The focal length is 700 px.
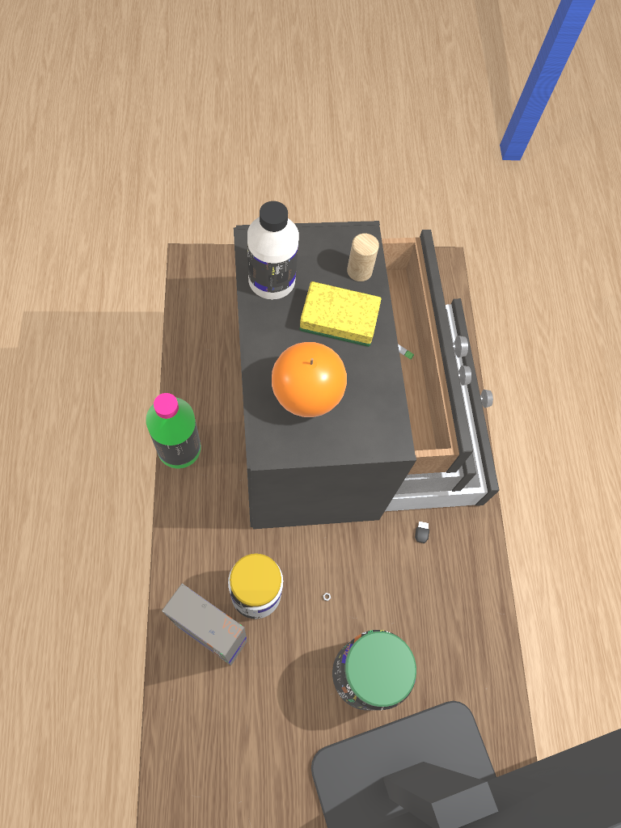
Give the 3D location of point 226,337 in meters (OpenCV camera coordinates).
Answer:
(-0.133, -0.121, 1.108)

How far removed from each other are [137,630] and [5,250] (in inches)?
43.27

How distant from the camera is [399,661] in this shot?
80.5cm

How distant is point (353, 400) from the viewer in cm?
79.1

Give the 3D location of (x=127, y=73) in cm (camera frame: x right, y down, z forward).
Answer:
(-57.8, -107.3, 220.8)

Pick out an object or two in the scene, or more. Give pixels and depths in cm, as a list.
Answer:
- box [206, 623]: 77.1 cm

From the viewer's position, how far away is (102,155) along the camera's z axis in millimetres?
2075

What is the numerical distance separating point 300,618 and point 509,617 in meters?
0.289

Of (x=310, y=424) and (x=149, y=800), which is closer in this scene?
(x=310, y=424)

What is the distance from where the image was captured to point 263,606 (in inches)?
33.65

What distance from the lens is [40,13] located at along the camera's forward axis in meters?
2.286

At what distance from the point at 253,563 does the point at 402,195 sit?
1.530 meters

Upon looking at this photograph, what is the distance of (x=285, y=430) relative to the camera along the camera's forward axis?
771 millimetres

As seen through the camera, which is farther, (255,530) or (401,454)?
(255,530)

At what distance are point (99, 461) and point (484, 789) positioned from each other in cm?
129.0

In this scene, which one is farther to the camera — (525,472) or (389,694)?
(525,472)

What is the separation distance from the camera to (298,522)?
980 mm

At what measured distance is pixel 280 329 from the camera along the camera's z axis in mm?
820
